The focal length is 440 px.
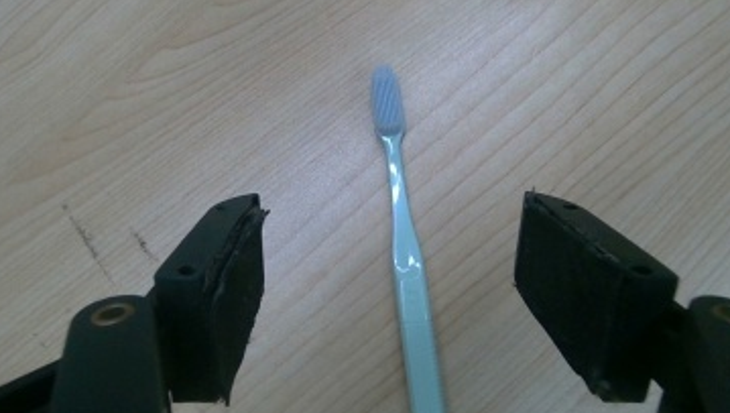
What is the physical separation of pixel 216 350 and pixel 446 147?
0.137 meters

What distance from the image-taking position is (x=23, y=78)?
20.0cm

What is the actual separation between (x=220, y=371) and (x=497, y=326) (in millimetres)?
133

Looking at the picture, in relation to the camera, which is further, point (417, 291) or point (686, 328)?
point (417, 291)

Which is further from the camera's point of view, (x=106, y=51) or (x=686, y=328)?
(x=106, y=51)

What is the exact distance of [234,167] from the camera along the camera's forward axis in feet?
0.625

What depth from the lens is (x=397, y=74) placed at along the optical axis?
19.0 cm

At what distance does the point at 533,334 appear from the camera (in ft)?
0.585

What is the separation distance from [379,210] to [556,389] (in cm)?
9.8

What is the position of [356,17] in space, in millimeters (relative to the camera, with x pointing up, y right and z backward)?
(83, -4, -192)

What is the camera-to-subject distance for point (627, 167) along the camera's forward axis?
0.181 metres

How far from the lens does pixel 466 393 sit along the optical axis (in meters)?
0.178

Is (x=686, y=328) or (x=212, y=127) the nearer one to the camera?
(x=686, y=328)

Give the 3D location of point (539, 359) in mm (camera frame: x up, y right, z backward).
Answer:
(-60, 68, -177)

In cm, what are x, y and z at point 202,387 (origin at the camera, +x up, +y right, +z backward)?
(-3.0, -2.7, -7.3)

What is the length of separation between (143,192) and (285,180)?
0.214ft

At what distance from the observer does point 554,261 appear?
90 millimetres

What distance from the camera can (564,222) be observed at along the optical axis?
0.087 meters

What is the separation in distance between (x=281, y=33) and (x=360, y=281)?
114 mm

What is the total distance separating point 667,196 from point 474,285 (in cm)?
8.4

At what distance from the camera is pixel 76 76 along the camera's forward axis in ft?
0.652
